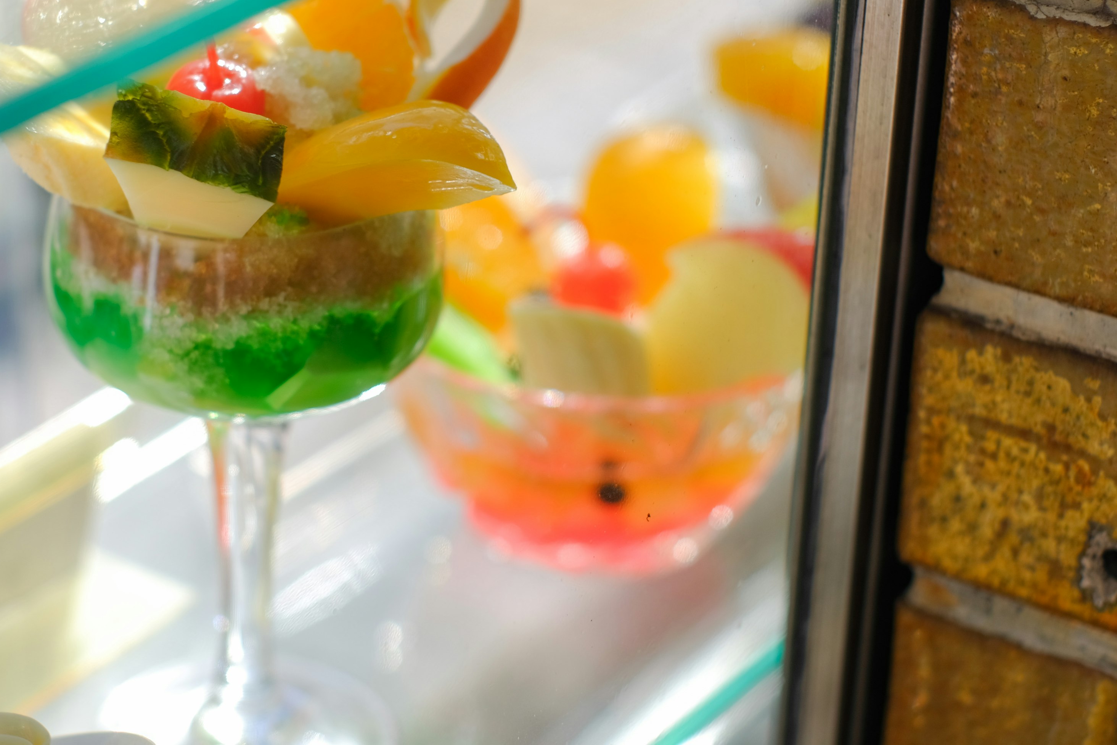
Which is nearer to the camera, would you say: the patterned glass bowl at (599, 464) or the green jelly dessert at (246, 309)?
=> the green jelly dessert
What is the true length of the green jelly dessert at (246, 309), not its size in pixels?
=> ~9.0 centimetres
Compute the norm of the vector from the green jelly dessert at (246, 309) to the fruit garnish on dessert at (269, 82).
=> ~5.4 centimetres
